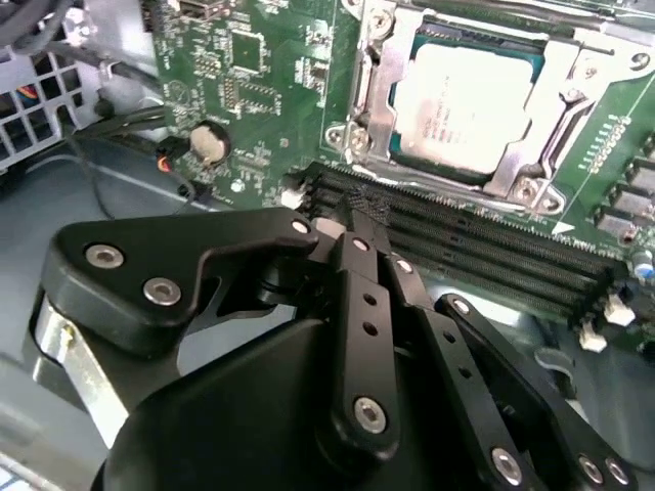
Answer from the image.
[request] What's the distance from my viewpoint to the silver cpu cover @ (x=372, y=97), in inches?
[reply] 6.2 in.
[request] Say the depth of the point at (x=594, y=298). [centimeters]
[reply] 17.2 cm.
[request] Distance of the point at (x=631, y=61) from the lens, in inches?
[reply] 4.9 in.
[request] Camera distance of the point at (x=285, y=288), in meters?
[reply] 0.112 m.
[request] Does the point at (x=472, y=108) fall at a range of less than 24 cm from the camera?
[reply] Yep.
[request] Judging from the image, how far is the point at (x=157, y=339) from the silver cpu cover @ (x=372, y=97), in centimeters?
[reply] 12.5 cm.
